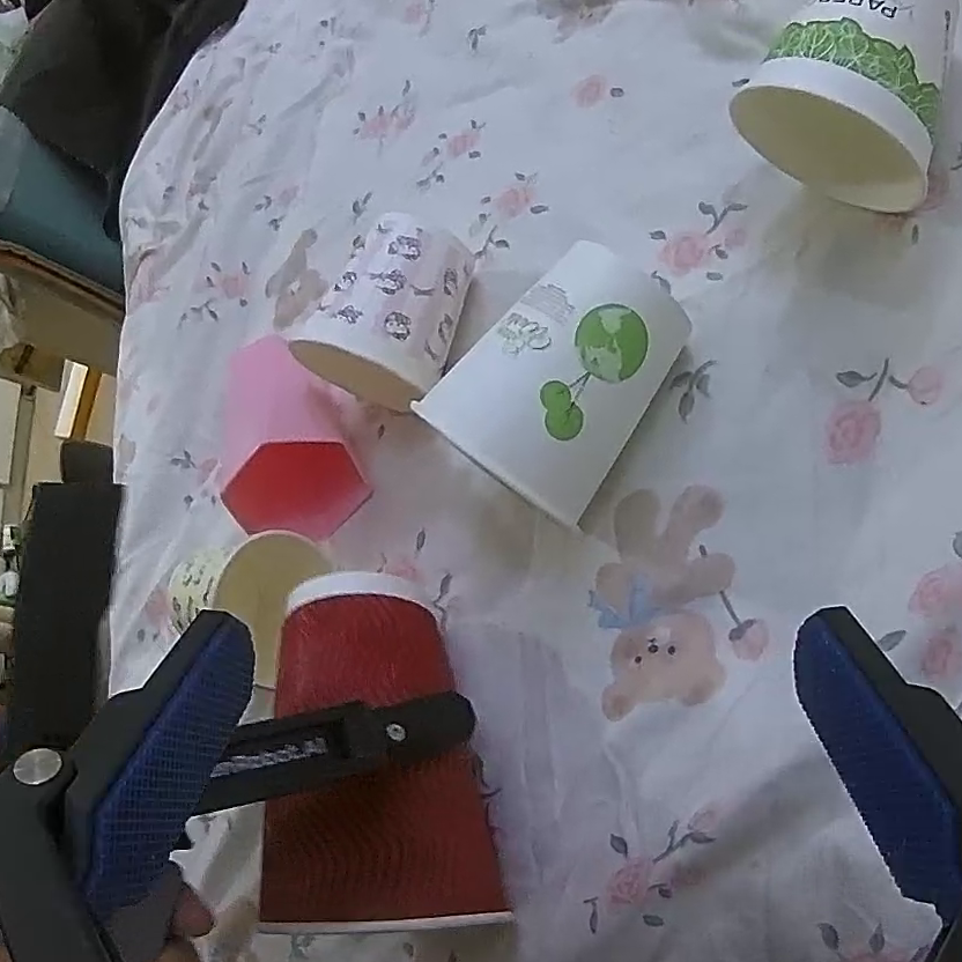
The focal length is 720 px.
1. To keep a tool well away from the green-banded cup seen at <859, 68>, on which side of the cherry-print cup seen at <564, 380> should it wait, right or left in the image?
Left
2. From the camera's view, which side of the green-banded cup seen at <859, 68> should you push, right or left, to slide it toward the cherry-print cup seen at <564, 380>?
Right
